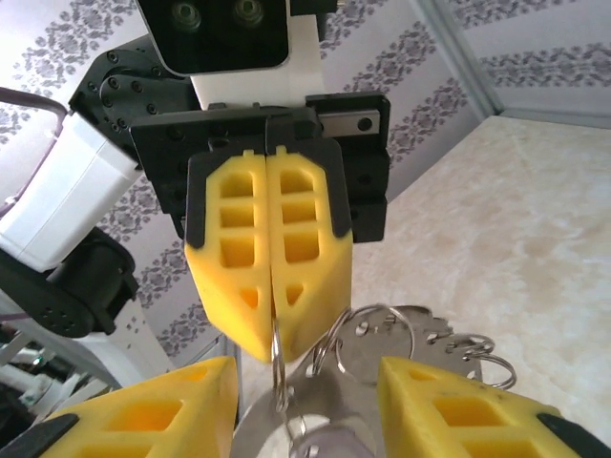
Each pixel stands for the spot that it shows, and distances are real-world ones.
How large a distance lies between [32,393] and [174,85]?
146.6 cm

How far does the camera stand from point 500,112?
782 millimetres

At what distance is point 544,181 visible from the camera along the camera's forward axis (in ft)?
1.751

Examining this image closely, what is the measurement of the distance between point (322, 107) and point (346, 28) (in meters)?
0.647

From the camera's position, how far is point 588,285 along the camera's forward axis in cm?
38.9

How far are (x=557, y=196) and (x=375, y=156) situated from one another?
0.456 metres

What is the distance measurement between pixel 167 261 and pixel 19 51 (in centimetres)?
44.8

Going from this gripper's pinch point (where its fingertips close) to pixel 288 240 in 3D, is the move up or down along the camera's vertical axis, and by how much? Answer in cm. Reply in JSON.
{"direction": "up", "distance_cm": 3.3}

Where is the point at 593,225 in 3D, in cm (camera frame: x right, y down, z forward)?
(33.6, -0.9, 43.3)

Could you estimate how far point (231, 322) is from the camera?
4.34 inches

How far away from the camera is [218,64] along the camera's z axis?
123mm

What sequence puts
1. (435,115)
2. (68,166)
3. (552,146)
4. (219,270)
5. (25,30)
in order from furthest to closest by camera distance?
1. (435,115)
2. (25,30)
3. (552,146)
4. (68,166)
5. (219,270)

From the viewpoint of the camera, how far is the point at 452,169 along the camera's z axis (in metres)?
0.719

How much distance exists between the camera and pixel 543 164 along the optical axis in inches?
22.05

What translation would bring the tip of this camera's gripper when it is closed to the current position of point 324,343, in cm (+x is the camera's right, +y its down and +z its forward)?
(0.5, -0.1, 2.4)

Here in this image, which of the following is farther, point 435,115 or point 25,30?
point 435,115

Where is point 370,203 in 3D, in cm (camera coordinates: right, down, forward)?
(2.9, -1.3, 17.0)

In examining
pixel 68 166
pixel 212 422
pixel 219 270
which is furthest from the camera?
pixel 68 166

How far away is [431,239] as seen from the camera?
2.028 feet

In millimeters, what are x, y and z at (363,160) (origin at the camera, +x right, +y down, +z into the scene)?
(25, -31, 162)

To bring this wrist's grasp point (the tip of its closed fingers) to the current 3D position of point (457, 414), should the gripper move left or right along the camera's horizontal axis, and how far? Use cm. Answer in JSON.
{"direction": "right", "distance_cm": 2.9}

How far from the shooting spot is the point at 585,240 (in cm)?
42.6

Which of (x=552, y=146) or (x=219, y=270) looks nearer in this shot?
(x=219, y=270)

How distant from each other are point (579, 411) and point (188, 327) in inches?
29.52

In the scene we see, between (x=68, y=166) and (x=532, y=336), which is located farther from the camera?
(x=532, y=336)

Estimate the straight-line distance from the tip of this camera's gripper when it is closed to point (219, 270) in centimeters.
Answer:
3.8

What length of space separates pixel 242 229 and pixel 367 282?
0.559 m
